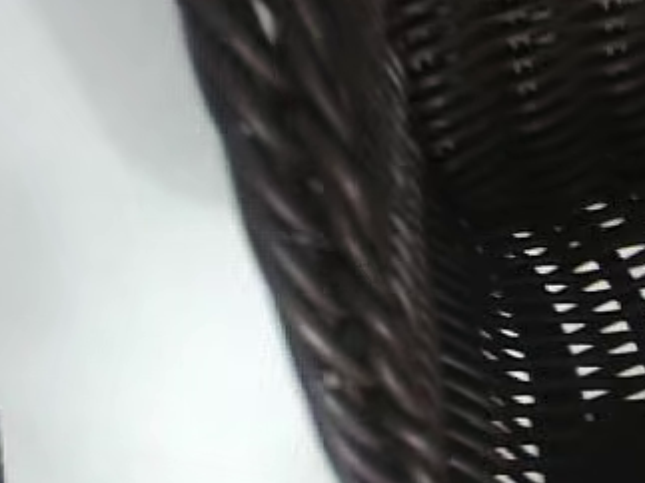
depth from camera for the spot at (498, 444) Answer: approximately 18.9 cm
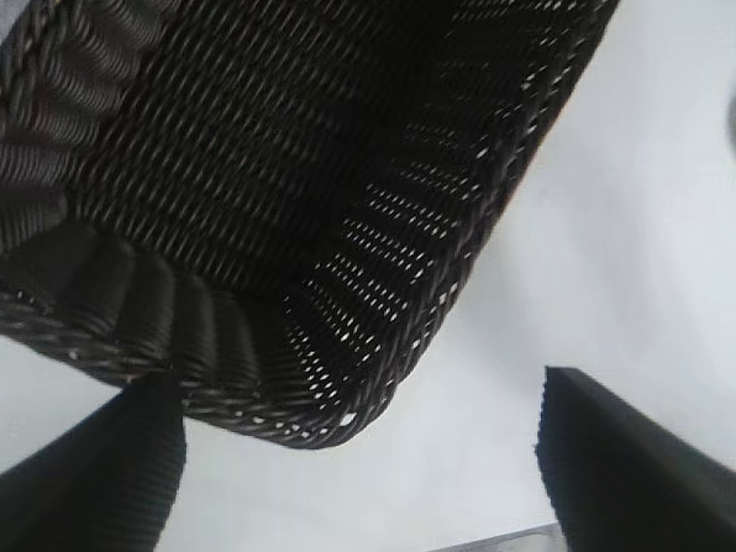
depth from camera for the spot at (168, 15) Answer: approximately 30.4 cm
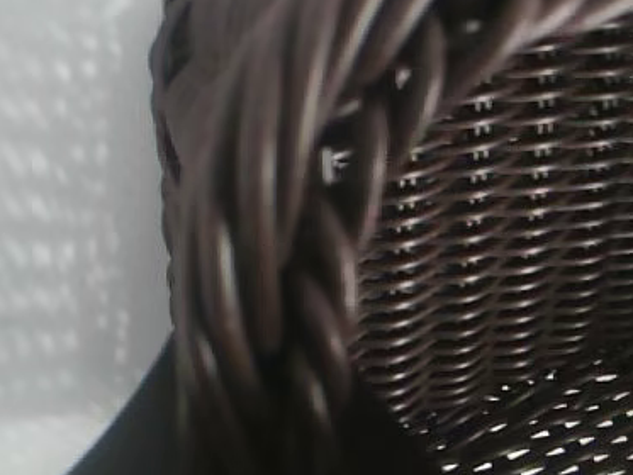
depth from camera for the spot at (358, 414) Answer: approximately 9.3 cm
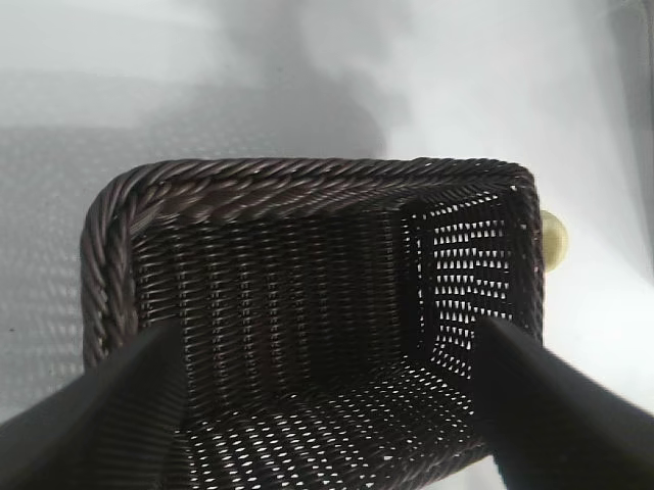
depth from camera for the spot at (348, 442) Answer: approximately 31.8 cm
